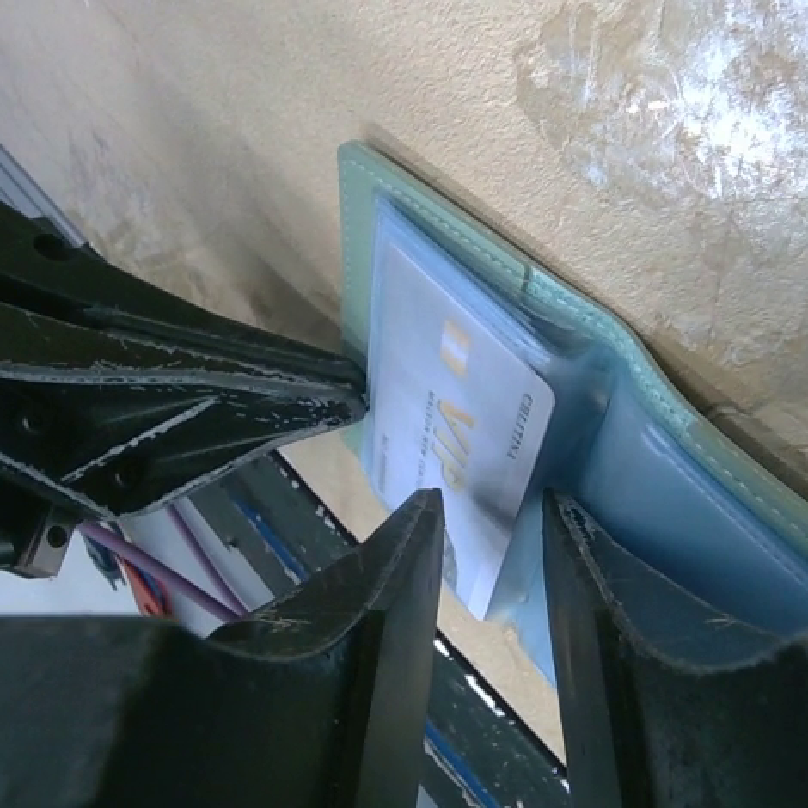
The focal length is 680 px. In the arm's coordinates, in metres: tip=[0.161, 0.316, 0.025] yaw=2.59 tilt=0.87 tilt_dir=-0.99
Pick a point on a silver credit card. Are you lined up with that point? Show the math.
Silver credit card: at (456, 413)
Going straight down, the gripper lands at: (489, 503)
Error right in the picture ≈ -0.011 m
Error up in the picture ≈ 0.019 m
Picture right, in the arm's axes = (cos(yaw), sin(yaw)) = (cos(2.59), sin(2.59)) = (-0.852, 0.524)
Picture up, in the arm's axes = (-sin(yaw), cos(yaw)) = (-0.524, -0.852)
Move = error right · picture right + error up · picture up = -0.011 · (-0.852, 0.524) + 0.019 · (-0.524, -0.852) = (-0.001, -0.022) m
Goal = tip + move = (0.161, 0.316) + (-0.001, -0.022) = (0.160, 0.294) m
Length of the move = √((-0.001)² + (-0.022)²) = 0.022 m
Lined up (within 0.02 m)? 0.022 ≥ 0.02, so no
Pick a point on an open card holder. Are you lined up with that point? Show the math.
Open card holder: at (688, 490)
Going straight down, the gripper lands at: (489, 503)
Error right in the picture ≈ 0.044 m
Error up in the picture ≈ 0.026 m
Picture right, in the arm's axes = (cos(yaw), sin(yaw)) = (cos(2.59), sin(2.59)) = (-0.852, 0.524)
Picture up, in the arm's axes = (-sin(yaw), cos(yaw)) = (-0.524, -0.852)
Move = error right · picture right + error up · picture up = 0.044 · (-0.852, 0.524) + 0.026 · (-0.524, -0.852) = (-0.051, 0.001) m
Goal = tip + move = (0.161, 0.316) + (-0.051, 0.001) = (0.110, 0.317) m
Length of the move = √((-0.051)² + 0.001²) = 0.051 m
Lined up (within 0.02 m)? 0.051 ≥ 0.02, so no
